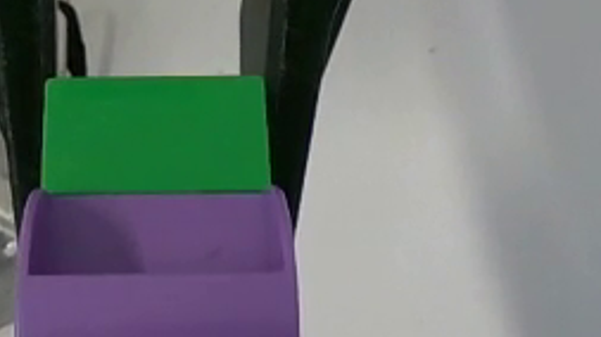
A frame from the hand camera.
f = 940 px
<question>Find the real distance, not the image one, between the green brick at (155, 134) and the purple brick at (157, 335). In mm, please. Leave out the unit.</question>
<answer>37</answer>
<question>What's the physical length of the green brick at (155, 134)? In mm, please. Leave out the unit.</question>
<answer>31</answer>
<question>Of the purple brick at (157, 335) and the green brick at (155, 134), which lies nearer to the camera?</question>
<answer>purple brick</answer>
